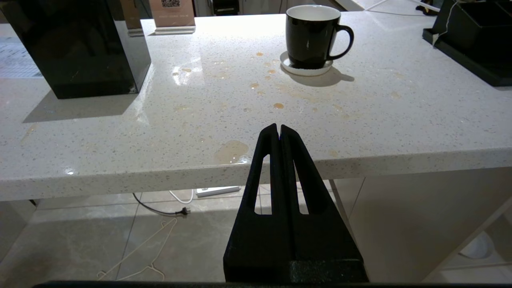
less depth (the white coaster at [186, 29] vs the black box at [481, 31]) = The black box.
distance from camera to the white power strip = 52 inches.
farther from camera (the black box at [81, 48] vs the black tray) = The black tray.
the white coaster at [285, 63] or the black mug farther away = The white coaster.
